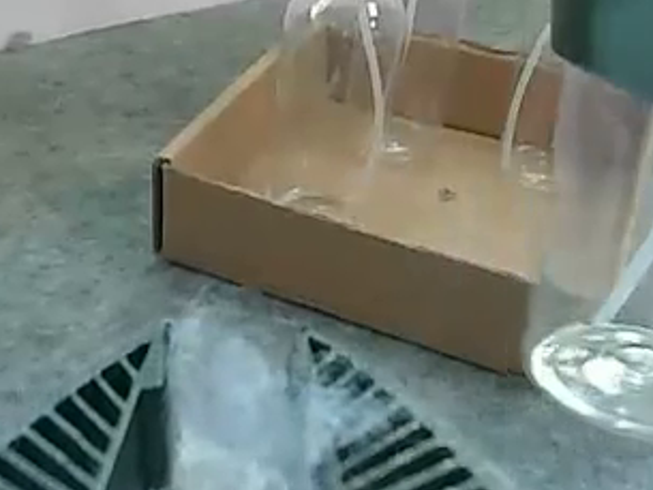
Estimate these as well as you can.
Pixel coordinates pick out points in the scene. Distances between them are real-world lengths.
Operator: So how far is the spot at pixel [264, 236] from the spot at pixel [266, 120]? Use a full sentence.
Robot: The estimated distance from the spot at pixel [266, 120] to the spot at pixel [264, 236] is 9.7 cm.
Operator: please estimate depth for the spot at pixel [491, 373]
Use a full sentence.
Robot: The range from the camera to the spot at pixel [491, 373] is 31.2 cm.
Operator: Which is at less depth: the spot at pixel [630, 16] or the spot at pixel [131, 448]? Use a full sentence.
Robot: Of the two, the spot at pixel [630, 16] and the spot at pixel [131, 448], the one nearest the camera is the spot at pixel [131, 448].
